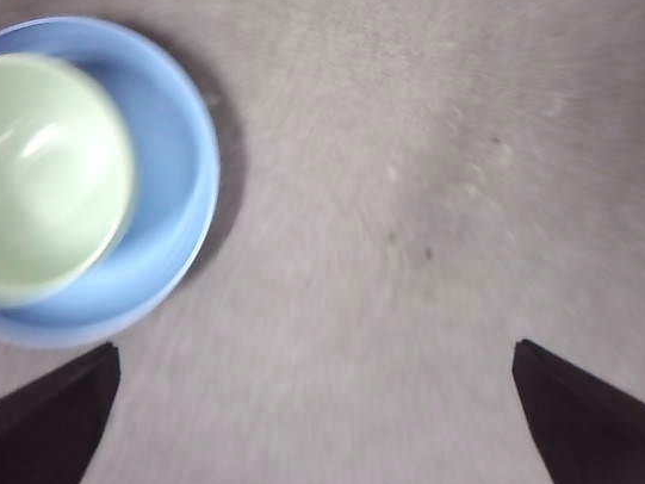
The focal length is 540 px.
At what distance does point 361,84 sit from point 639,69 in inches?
6.60

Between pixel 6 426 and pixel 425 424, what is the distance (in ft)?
0.921

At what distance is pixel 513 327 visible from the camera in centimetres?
32.8

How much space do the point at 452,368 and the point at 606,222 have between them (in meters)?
0.127

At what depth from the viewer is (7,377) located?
351 mm

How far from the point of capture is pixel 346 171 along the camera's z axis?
0.338m

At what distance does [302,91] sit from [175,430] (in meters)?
0.229

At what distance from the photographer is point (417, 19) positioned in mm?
338

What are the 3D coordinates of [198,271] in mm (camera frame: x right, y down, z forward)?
(-79, 19, 342)

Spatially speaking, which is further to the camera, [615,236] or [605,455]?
[615,236]

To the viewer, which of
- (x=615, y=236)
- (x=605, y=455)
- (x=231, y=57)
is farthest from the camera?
(x=231, y=57)

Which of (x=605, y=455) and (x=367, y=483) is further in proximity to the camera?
(x=367, y=483)

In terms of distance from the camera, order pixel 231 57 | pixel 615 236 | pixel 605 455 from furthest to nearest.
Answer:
pixel 231 57 > pixel 615 236 > pixel 605 455

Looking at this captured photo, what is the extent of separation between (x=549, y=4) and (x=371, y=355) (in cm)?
24.3

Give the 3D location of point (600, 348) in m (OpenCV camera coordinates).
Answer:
(0.165, 0.063, 0.324)

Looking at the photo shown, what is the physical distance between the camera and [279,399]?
0.336 meters

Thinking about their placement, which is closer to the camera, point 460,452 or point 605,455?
point 605,455

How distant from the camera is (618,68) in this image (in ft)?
1.077

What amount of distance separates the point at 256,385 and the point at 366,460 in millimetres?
80

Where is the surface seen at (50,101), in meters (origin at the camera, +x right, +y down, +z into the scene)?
(-0.164, -0.084, 0.321)

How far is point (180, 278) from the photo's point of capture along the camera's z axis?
1.125 feet

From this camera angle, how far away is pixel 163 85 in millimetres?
337

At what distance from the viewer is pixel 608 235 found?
12.82 inches
